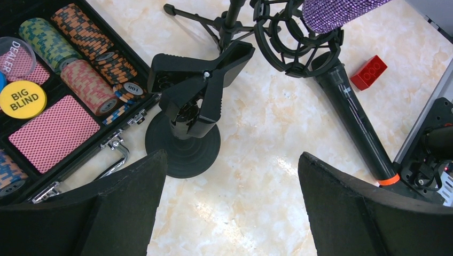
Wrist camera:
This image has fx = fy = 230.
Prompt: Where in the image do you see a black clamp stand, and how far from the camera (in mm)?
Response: x=198, y=98, 143 mm

